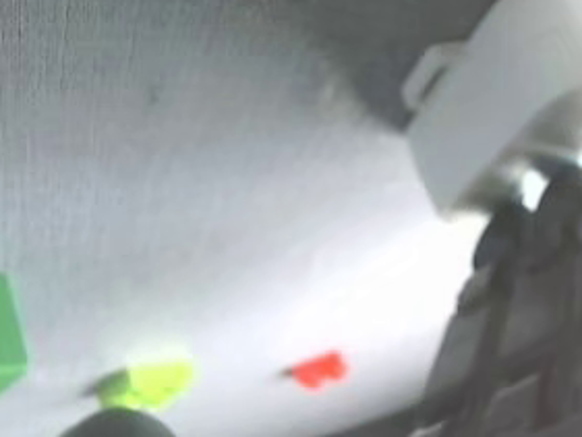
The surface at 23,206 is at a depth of 6.4 inches.
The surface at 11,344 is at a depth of 6.9 inches.
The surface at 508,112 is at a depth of 5.4 inches.
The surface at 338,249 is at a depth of 9.6 inches.
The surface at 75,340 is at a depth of 9.6 inches.
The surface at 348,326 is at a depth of 13.6 inches.
